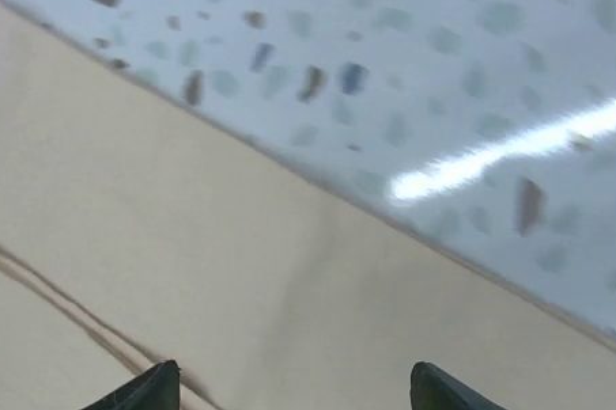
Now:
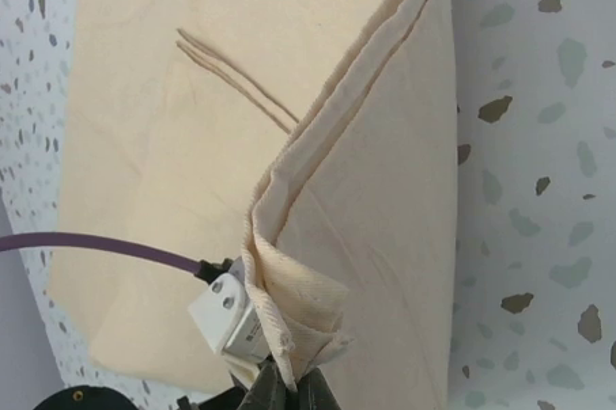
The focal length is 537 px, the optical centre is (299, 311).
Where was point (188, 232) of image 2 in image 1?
out of view
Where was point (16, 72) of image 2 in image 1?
out of view
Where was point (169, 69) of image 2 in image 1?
out of view
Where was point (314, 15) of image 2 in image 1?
[98, 221]
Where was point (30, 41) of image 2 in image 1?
out of view
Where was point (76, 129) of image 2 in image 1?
out of view
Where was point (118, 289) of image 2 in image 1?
out of view
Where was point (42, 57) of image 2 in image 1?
out of view
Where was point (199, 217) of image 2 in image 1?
out of view
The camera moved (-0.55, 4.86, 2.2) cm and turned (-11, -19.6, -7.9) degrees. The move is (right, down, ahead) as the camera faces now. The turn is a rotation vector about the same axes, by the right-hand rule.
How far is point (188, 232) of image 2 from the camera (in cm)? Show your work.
In image 1: out of view, so can't triangulate
Estimated depth ~ 48.5 cm
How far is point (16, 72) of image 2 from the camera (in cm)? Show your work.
In image 1: out of view, so can't triangulate
Estimated depth ~ 63.3 cm
